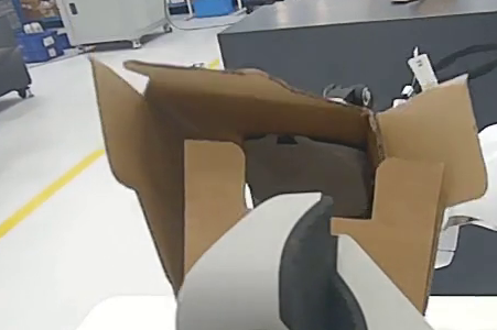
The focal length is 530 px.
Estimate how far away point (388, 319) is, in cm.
10.5
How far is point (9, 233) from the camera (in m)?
2.31
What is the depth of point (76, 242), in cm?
218.2
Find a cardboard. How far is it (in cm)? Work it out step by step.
Location: (423, 171)
Opposite edges: (114, 174), (478, 196)
Size in the image = √((478 − 114)² + (196 − 174)²) = 365 px
Actual size ≈ 10.8 cm
Depth = focal length × actual size ÷ size in the image = 530 × 10.8 ÷ 365 = 15.7 cm
